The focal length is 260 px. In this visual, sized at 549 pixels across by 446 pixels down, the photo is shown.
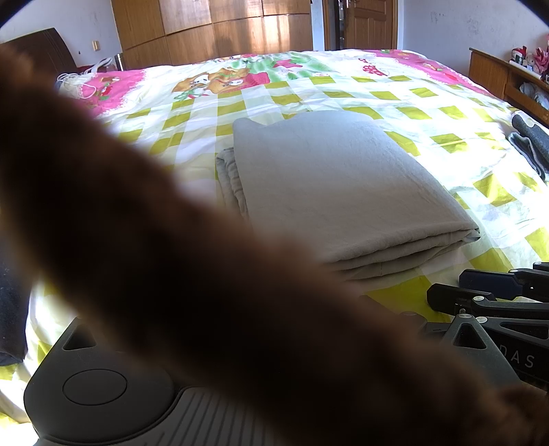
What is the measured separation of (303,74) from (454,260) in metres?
0.597

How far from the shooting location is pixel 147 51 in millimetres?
1606

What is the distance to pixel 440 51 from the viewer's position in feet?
5.276

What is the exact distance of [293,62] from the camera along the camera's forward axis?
720 millimetres

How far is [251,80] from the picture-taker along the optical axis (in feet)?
1.938

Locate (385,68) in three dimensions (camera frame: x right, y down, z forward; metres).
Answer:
(0.333, -0.516, 0.608)

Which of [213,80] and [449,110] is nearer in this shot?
[449,110]

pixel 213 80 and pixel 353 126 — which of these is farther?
pixel 213 80

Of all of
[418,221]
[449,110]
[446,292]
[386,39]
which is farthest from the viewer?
[386,39]

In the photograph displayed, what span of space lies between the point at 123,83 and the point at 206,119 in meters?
0.836

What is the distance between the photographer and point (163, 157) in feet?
1.056

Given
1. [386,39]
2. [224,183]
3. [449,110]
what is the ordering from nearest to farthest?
[224,183]
[449,110]
[386,39]

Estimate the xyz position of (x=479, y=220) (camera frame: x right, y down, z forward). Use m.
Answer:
(0.219, -0.018, 0.213)

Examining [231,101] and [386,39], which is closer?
[231,101]

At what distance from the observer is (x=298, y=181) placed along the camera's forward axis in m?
0.211

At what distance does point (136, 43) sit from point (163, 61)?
33.9cm

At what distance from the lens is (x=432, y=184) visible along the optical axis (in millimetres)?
210

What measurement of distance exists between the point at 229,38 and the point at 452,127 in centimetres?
211.6

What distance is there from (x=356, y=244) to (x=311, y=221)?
0.036m

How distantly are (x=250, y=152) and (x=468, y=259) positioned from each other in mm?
227

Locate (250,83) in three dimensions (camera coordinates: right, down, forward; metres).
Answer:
(-0.066, -0.389, 0.566)

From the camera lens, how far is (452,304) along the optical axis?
13.0 centimetres

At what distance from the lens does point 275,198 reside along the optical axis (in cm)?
19.4
